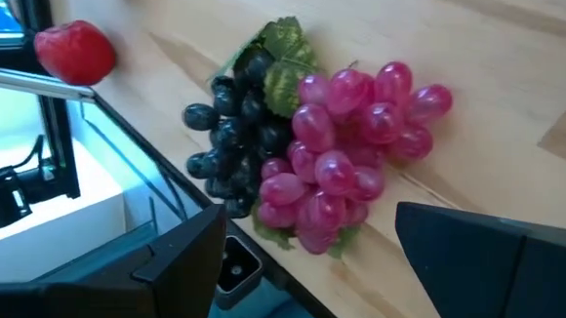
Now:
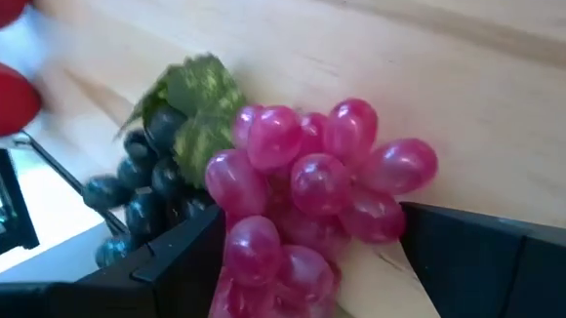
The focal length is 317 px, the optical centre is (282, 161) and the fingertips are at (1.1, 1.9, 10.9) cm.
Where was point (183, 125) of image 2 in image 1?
[272, 65]
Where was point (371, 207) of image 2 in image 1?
[410, 134]
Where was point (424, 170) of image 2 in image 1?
[443, 105]
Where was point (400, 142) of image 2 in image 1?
[427, 88]
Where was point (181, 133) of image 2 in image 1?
[270, 70]
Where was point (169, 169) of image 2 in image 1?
[254, 101]
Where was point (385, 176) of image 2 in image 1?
[417, 111]
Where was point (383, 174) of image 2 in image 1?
[416, 110]
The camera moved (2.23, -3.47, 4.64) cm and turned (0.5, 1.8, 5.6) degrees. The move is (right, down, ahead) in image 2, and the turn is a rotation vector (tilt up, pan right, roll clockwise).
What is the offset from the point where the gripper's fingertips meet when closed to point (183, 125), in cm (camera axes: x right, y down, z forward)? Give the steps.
In image 1: (272, 65)
Lens distortion: small
Corrected for the turn = (272, 65) rotated by (-0.5, -1.8, -5.6) degrees = (253, 70)
Parallax in x = 253 - 183 = 70 px
Pixels from centre = 253 - 282 = -29 px
Depth = (focal length * move right - pixels from centre * move ahead) / parallax = (317 * 2.23 - (-29) * 4.64) / 70 = (706.91 - (-134.56)) / 70 = 841.47 / 70 = 12.0 cm
Right of the camera = (x - centre x) * depth / focal length = (183 - 282) * 12.0 / 317 = -3.7 cm
Down from the camera = (y - centre y) * depth / focal length = (125 - 161) * 12.0 / 317 = -1.4 cm
Offset = (right, down, depth) - fingertips = (-3.7, -1.4, 12.0) - (1.1, 1.9, 10.9) = (-4.8, -3.3, 1.1) cm
Would the fingertips close on that exact spot? no
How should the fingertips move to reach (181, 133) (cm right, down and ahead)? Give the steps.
In image 1: (270, 70)
Lens distortion: small
Corrected for the turn = (270, 70) rotated by (-0.5, -1.8, -5.6) degrees = (251, 75)
Parallax in x = 251 - 181 = 70 px
Pixels from centre = 251 - 282 = -31 px
Depth = (focal length * move right - pixels from centre * move ahead) / parallax = (317 * 2.23 - (-31) * 4.64) / 70 = (706.91 - (-143.84)) / 70 = 850.75 / 70 = 12.2 cm
Right of the camera = (x - centre x) * depth / focal length = (181 - 282) * 12.2 / 317 = -3.9 cm
Down from the camera = (y - centre y) * depth / focal length = (133 - 161) * 12.2 / 317 = -1.1 cm
Offset = (right, down, depth) - fingertips = (-3.9, -1.1, 12.2) - (1.1, 1.9, 10.9) = (-5.0, -3.0, 1.3) cm
Would the fingertips close on that exact spot? no
